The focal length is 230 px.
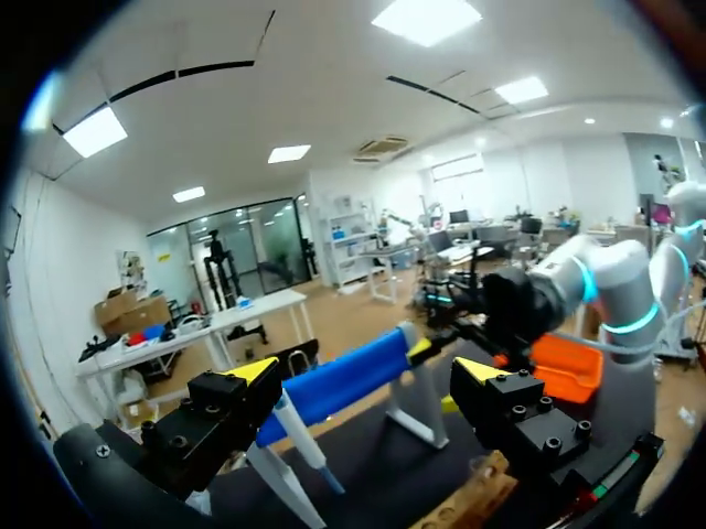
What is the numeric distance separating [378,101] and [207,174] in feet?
9.474

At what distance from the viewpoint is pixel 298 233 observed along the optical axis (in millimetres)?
5896

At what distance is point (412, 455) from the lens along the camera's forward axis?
36.0cm

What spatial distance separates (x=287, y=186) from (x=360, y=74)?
4.412 metres

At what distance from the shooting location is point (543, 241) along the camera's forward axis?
285.2 cm

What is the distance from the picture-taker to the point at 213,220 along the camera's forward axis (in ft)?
15.471

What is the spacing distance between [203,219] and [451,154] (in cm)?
608.7

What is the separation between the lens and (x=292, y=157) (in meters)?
3.464

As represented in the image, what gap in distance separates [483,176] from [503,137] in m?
1.451

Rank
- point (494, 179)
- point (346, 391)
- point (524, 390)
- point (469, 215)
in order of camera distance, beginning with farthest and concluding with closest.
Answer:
point (469, 215) > point (494, 179) > point (346, 391) > point (524, 390)

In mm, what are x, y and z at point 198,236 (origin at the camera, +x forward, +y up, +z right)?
(4528, 942, -3960)

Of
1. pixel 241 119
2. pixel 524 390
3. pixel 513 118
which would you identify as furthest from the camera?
pixel 513 118

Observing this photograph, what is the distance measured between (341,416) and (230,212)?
17.444ft

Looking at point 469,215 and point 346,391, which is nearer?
point 346,391

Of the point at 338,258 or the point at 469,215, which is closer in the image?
the point at 338,258

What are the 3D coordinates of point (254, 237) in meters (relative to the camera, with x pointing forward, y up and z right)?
(5.282, 0.943, -2.697)

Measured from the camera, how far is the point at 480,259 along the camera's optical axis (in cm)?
453.9

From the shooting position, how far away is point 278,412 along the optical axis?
0.215 m

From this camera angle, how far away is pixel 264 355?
2478 millimetres

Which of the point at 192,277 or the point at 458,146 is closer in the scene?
the point at 458,146

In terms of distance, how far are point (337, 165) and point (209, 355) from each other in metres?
4.329

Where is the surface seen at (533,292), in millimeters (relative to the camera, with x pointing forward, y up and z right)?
(216, -19, 193)

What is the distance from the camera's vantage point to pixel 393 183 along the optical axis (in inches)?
219.25
